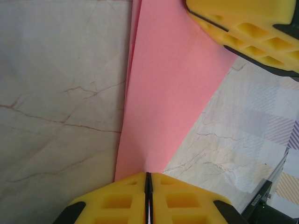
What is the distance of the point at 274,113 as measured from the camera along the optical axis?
0.896 ft

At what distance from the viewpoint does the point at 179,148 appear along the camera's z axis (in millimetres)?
111

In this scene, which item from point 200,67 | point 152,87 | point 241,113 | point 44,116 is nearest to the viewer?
point 44,116

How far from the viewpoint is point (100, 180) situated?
0.07m

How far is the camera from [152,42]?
74mm

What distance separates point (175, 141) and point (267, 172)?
0.39 metres

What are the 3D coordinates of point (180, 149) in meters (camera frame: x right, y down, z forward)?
(0.020, 0.023, 0.112)

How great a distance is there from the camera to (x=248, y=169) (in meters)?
0.26

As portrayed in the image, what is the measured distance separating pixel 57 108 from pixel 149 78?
39 mm

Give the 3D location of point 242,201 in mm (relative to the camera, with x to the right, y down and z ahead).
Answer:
(151, 141, 287)

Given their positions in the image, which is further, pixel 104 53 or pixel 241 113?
pixel 241 113

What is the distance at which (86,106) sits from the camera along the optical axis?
2.45 inches

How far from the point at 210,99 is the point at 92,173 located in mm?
87

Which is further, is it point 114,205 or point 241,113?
point 241,113

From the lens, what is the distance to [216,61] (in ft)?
0.37

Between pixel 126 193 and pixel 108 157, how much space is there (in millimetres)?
15

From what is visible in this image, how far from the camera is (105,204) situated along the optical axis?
6.7cm
